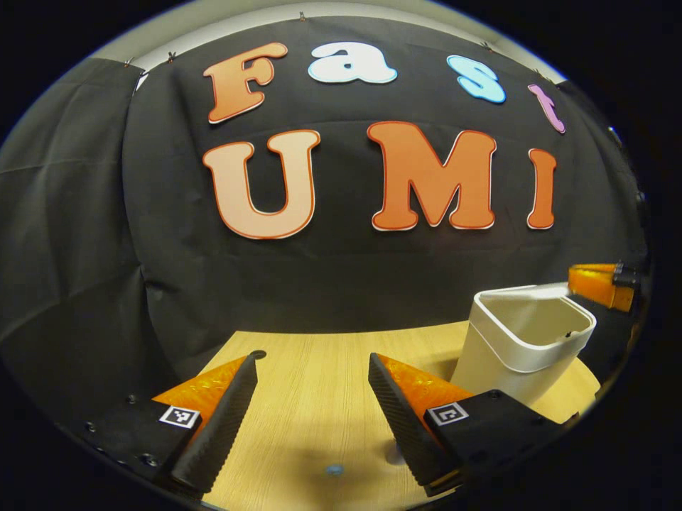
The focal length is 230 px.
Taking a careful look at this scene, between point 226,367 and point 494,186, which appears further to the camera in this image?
point 494,186

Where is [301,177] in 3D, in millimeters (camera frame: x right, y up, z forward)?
(-82, 196, 466)

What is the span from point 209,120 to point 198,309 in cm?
61.5

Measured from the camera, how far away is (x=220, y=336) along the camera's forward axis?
59.1 centimetres

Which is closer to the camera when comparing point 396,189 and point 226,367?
point 226,367

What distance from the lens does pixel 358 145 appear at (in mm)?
444

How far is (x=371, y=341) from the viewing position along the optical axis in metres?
0.507

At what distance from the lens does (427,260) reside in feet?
1.729

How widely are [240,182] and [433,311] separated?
2.031 ft

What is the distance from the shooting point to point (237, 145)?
1.451 feet

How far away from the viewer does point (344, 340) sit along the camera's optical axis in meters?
0.519

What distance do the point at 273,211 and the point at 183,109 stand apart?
0.501 m

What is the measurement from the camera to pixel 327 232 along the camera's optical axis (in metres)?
0.508

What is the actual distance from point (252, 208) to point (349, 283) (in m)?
0.306

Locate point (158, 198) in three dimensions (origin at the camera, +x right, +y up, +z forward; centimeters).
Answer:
(-49.2, 18.6, 45.6)

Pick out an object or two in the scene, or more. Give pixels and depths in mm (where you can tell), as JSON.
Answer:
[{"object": "pop can", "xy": [396, 452]}, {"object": "white desktop bin", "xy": [519, 347]}, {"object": "wooden table", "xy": [310, 397], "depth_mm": 320}]

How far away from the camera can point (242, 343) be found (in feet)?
1.644
